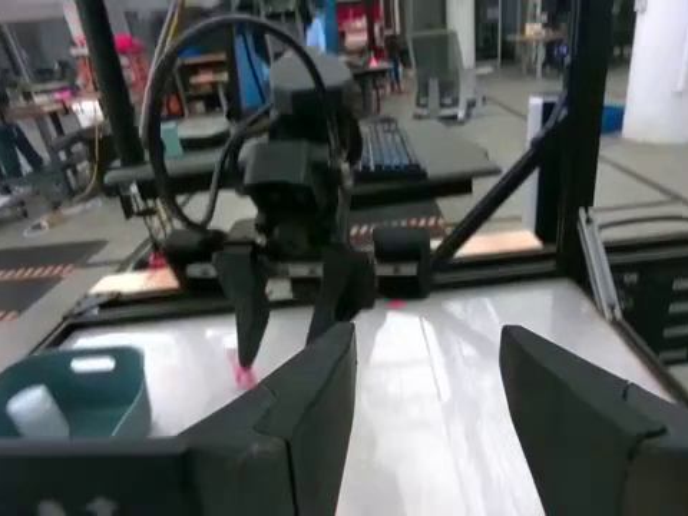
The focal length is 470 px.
Report the depth value at the keyboard seen at x=397, y=148. Reply in plain English.
Answer: I'd say 1075 mm.
Estimate the true distance between the glossy white counter seen at x=470, y=330 and the keyboard seen at x=397, y=148. Reply in plain English.
Answer: ~613 mm
the camera and the white-capped bottle seen at x=35, y=410 less than 200 mm apart? Answer yes or no.
Answer: No
Of the glossy white counter seen at x=470, y=330 and the surface at x=43, y=220, which is a longer way from the camera? Reply in plain English.
Answer: The surface at x=43, y=220, by depth.
